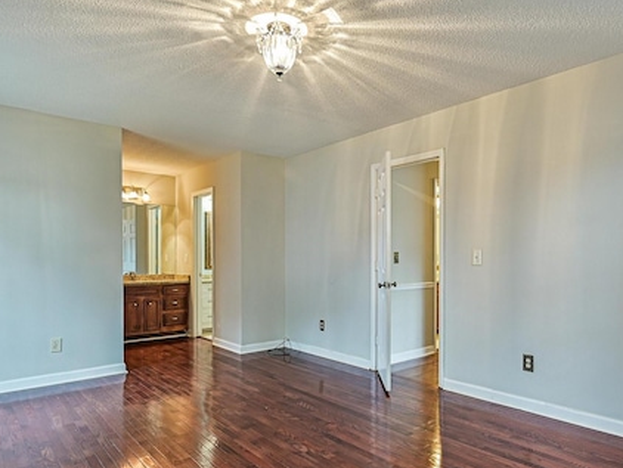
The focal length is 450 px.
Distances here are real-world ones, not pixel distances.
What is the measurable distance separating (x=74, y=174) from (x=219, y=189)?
177cm

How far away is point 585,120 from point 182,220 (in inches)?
213

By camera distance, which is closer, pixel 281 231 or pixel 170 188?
pixel 281 231

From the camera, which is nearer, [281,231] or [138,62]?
[138,62]

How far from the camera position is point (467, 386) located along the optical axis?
3.45 meters

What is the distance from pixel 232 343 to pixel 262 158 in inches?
88.6

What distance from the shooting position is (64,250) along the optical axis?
4263mm

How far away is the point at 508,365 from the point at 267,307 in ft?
10.0

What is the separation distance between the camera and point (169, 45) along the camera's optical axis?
278 centimetres

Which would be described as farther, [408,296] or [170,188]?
[170,188]

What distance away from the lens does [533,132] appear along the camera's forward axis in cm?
310

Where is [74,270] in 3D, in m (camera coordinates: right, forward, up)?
(-2.14, 4.30, -0.36)

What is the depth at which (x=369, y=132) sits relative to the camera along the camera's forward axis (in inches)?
178

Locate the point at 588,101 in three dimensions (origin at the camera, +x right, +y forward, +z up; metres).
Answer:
(1.81, 2.81, 0.86)

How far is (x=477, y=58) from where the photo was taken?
278cm

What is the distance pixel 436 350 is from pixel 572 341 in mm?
2286

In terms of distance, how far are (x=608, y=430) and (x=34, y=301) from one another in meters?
4.58

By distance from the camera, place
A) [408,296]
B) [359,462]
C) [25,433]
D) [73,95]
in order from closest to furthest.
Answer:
[359,462] < [25,433] < [73,95] < [408,296]

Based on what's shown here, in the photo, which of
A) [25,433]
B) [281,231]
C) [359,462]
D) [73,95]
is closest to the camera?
[359,462]

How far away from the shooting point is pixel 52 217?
422cm

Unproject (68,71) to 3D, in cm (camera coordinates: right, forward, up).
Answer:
(-159, 323, 107)

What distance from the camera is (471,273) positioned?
3460 millimetres

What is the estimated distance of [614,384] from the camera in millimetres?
2571
